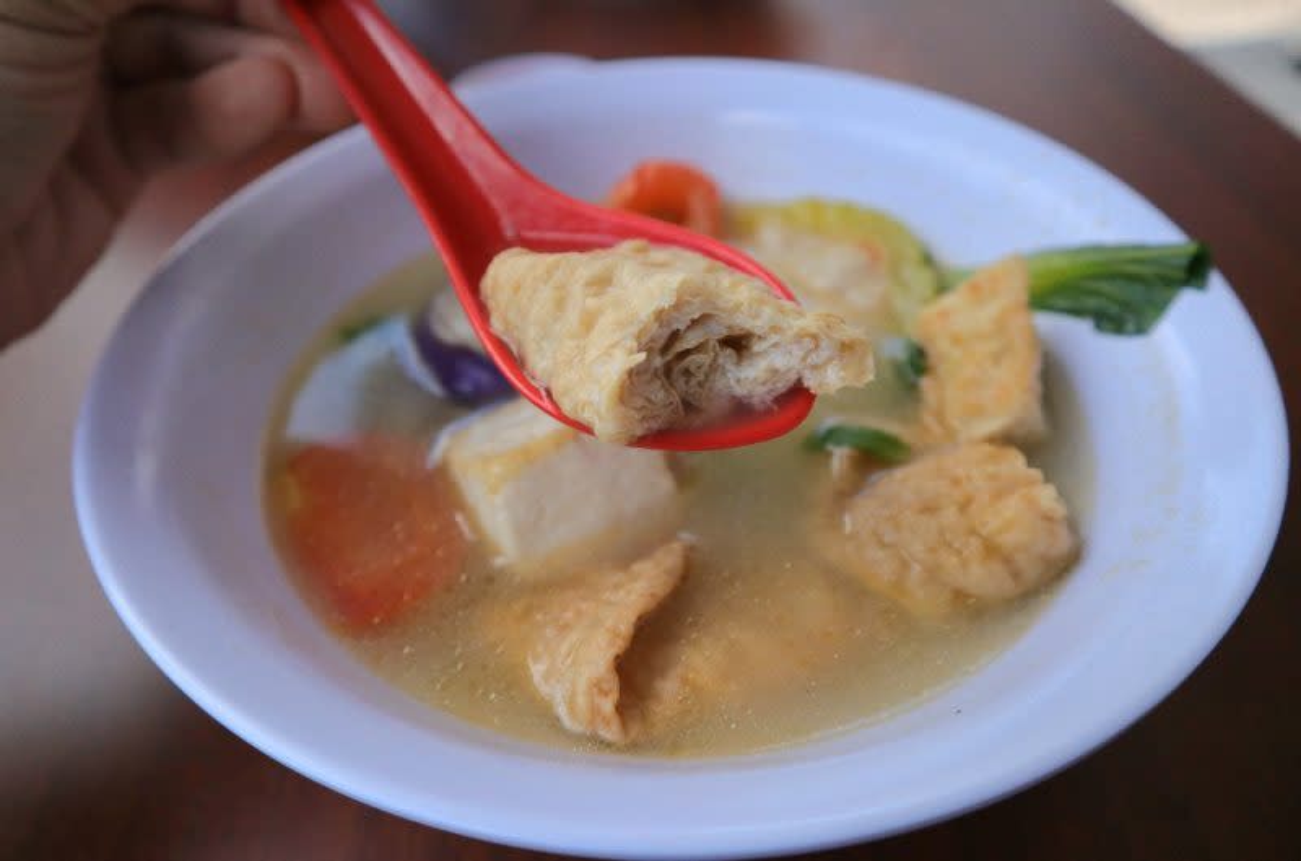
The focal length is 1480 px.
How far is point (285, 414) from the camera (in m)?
0.29
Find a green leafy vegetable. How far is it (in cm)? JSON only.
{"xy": [1114, 282], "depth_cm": 26.7}
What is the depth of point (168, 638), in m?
0.21
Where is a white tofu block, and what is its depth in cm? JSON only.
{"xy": [552, 484], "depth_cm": 26.1}
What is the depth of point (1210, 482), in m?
0.22
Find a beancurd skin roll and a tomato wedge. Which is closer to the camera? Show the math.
Beancurd skin roll: pixel (661, 336), depth ≈ 21.7 cm
Tomato wedge: pixel (369, 528), depth ≈ 26.8 cm
Depths: 21.7 < 26.8
Closer: beancurd skin roll
